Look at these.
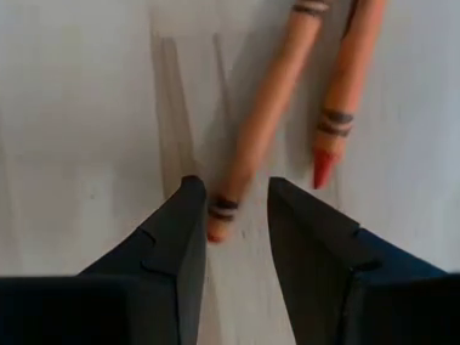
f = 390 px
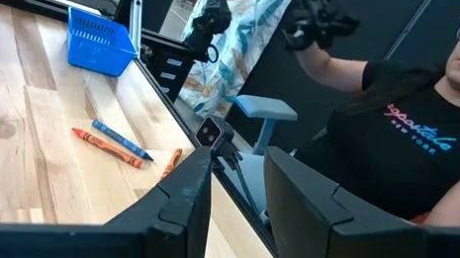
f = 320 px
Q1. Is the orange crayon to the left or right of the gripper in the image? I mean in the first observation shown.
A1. Right

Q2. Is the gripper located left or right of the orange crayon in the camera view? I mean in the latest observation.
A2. Right

